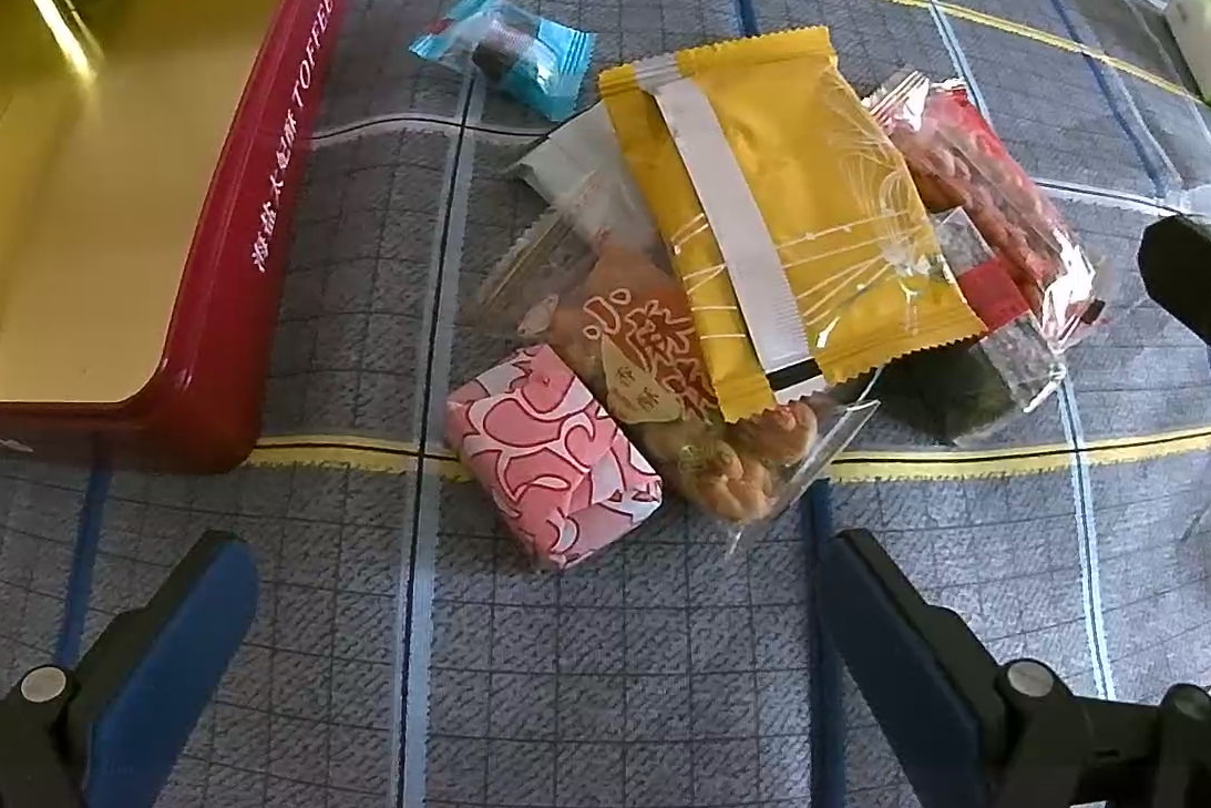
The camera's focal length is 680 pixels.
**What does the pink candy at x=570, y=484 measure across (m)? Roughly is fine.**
0.03 metres.

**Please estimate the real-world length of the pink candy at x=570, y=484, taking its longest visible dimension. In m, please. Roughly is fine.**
0.05 metres.

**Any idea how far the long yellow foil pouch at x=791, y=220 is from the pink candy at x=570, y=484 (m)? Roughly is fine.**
0.08 metres.

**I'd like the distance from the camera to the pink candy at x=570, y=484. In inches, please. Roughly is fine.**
6 inches.

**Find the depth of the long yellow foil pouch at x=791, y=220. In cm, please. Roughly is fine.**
15 centimetres.

